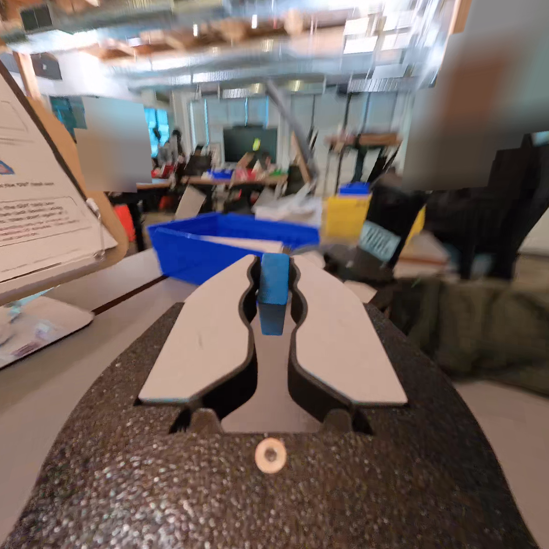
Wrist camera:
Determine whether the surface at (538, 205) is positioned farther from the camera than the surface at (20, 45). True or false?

False

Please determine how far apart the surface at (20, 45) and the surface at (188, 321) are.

692.1 centimetres

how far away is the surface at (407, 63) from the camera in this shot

471.1 centimetres

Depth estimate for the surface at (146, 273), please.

54.7 centimetres

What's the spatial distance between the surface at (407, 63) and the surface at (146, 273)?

623.3 centimetres

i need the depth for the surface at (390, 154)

295.2 centimetres

